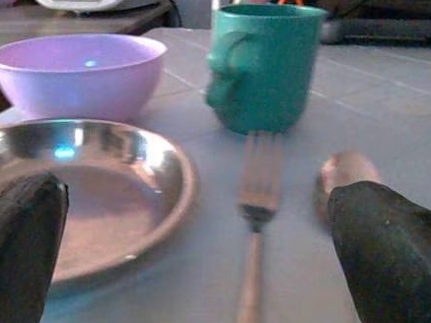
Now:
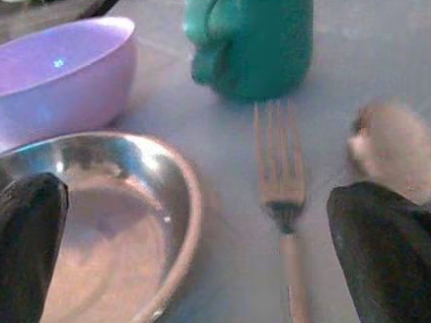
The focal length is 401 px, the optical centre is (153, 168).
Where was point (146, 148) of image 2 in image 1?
[158, 143]
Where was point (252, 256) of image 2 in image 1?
[223, 243]
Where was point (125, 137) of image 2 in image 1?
[142, 132]
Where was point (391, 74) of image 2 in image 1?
[365, 140]
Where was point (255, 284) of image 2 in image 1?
[221, 261]
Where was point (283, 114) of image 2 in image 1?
[271, 149]
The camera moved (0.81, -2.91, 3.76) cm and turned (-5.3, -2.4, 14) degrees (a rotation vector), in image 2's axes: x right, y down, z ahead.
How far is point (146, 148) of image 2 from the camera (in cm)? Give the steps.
Match in image 1: (158, 143)
Lens distortion: small
Without the rotation = (158, 143) rotated by (5.3, 2.4, -14) degrees = (164, 103)
Parallax in y = 103 − 148 = -45 px
Pixels from centre = 103 − 168 = -65 px
Depth = (focal length × move down − pixels from centre × move ahead) ÷ parallax = (401 × (-2.91) − (-65) × 3.76) ÷ (-45) = (-1166.91 − (-244.4)) ÷ (-45) = -922.51 ÷ (-45) = 20.5 cm
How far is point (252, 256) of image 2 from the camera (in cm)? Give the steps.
Match in image 1: (223, 243)
Lens distortion: small
Without the rotation = (223, 243) rotated by (5.3, 2.4, -14) degrees = (251, 185)
Parallax in y = 185 − 256 = -71 px
Pixels from centre = 185 − 168 = 17 px
Depth = (focal length × move down − pixels from centre × move ahead) ÷ parallax = (401 × (-2.91) − 17 × 3.76) ÷ (-71) = (-1166.91 − 63.92) ÷ (-71) = -1230.83 ÷ (-71) = 17.3 cm
